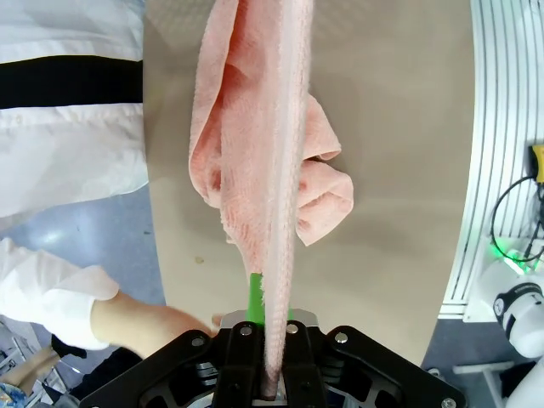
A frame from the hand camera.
When the spot at <36, 246> and the spot at <90, 53> are compared by camera distance, the farther is the spot at <36, 246>.
The spot at <165, 144> sits 55 centimeters from the camera.
Relative to the camera, the spot at <204, 138> sits at a depth of 51 centimeters.
The spot at <204, 138> and the spot at <88, 265> are 194 centimeters apart.
The z-distance from the camera to the spot at <48, 161> is 37 centimeters.
The distance from the camera to the spot at <470, 313> comes out to 65 centimeters.
Relative to the camera, the spot at <88, 265> sits at a depth of 193 centimeters.
